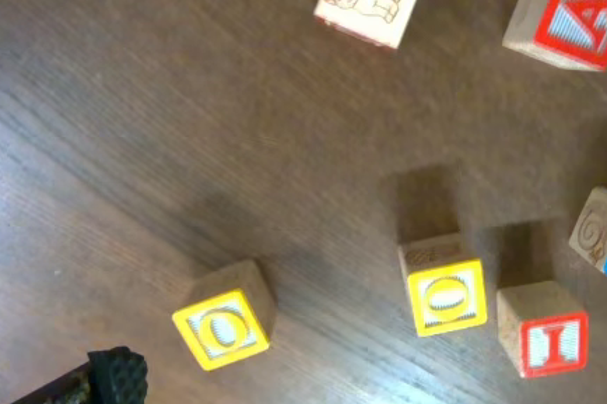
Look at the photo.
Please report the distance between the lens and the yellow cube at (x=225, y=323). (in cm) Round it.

18

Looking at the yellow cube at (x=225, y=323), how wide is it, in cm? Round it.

4

